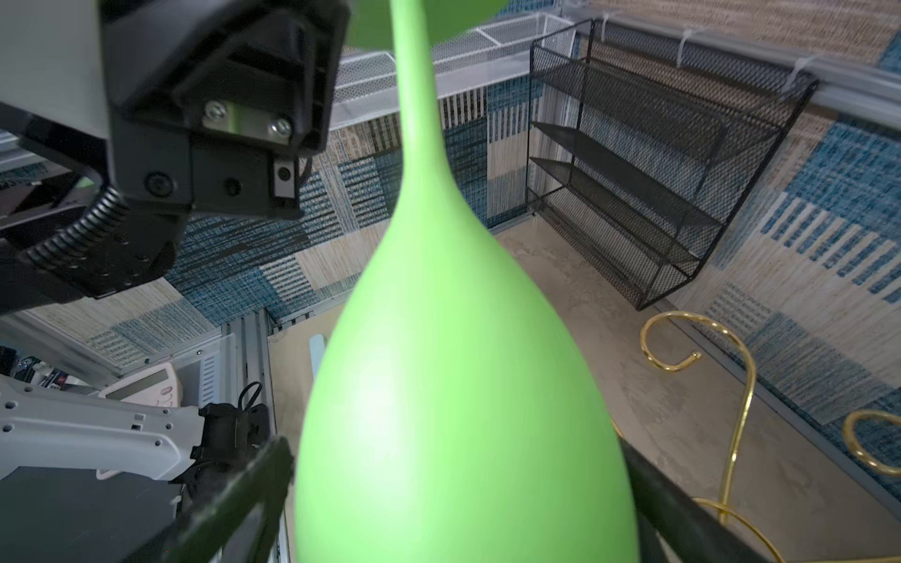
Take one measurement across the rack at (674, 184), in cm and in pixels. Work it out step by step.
Real size ≈ 35.6 cm
Edge pixels: (530, 69), (741, 202)
Apparent size = sqrt((741 - 530)^2 + (202 - 69)^2) = 249 px
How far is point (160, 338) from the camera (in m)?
0.643
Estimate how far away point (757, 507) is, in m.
0.410
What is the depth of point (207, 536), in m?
0.064
